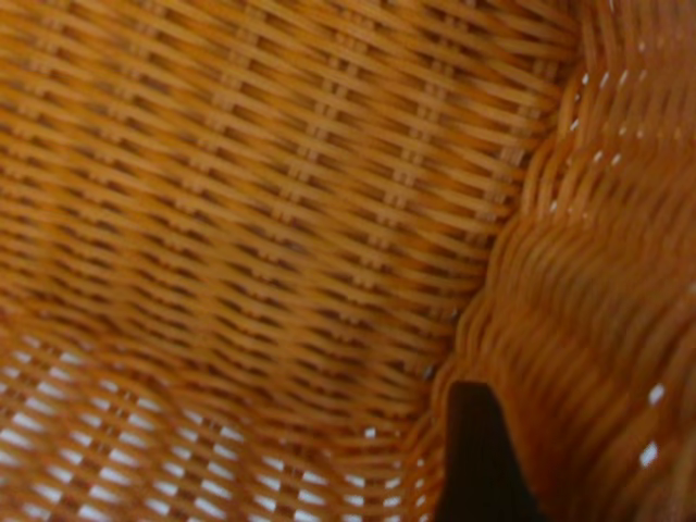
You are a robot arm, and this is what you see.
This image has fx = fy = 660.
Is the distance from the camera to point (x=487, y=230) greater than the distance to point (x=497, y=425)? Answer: Yes
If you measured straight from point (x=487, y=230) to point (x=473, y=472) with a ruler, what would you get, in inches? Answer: 3.3
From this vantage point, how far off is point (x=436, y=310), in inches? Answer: 6.8
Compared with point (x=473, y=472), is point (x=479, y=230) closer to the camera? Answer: No
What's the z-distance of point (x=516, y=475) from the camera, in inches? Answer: 3.6
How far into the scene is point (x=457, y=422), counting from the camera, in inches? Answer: 4.3
